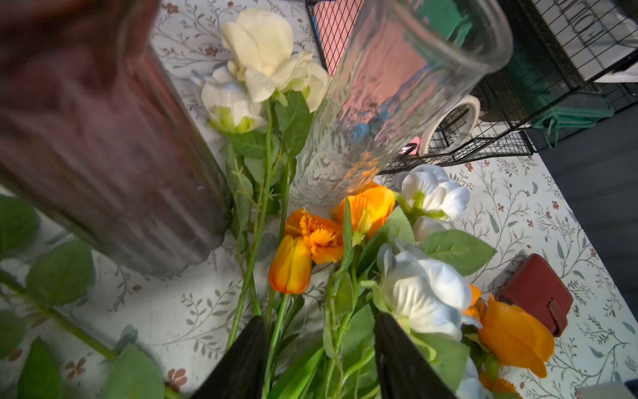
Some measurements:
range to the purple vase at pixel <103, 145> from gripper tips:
9.9 cm.
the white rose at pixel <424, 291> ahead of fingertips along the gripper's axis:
4.6 cm.
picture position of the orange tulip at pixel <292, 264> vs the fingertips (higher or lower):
Higher.
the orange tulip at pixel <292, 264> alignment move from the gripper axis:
Left by 2.0 cm, down by 3.3 cm.
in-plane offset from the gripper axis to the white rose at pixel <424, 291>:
Right by 7.2 cm, down by 3.2 cm.
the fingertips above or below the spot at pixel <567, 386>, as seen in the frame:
Above.
